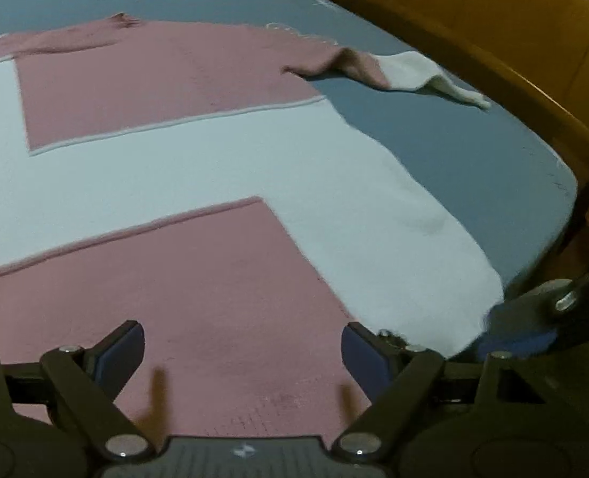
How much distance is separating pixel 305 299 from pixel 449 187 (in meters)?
0.223

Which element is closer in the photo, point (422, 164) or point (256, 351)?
point (256, 351)

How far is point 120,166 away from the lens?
0.834 feet

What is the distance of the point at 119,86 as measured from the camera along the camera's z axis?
12.80 inches

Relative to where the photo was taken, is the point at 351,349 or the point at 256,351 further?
the point at 256,351

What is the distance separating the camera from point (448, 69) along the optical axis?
27.13 inches

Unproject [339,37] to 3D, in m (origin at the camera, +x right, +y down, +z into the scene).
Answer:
(0.086, -0.347, 0.626)

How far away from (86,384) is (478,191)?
1.324 feet

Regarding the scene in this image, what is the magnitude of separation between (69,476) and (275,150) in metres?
0.290

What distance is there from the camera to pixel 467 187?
385mm

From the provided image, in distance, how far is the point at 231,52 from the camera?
423mm

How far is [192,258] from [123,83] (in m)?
0.218

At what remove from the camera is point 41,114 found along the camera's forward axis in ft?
0.886

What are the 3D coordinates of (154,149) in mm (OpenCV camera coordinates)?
(-102, -66, 275)

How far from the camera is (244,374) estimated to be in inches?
7.15

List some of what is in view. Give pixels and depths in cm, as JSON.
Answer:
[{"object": "bed sheet", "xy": [451, 141], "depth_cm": 44.9}]

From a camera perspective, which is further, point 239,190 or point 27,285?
point 239,190

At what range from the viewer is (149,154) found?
0.891ft
